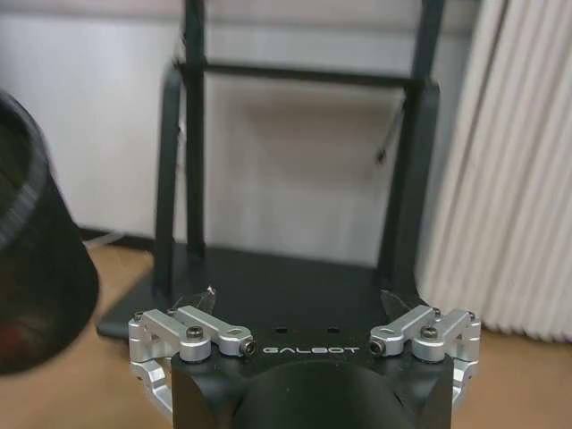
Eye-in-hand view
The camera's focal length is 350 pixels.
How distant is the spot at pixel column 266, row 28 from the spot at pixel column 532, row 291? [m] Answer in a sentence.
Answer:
The vector from the spot at pixel column 532, row 291 to the spot at pixel column 266, row 28 has a length of 0.916m.
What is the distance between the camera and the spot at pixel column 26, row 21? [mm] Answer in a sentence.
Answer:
Measured from the camera, the spot at pixel column 26, row 21 is 991mm away.
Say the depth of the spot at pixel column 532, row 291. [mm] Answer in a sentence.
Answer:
Relative to the camera, the spot at pixel column 532, row 291 sits at a depth of 822mm.
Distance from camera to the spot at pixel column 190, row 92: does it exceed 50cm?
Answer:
yep
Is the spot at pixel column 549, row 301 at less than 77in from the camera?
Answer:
yep
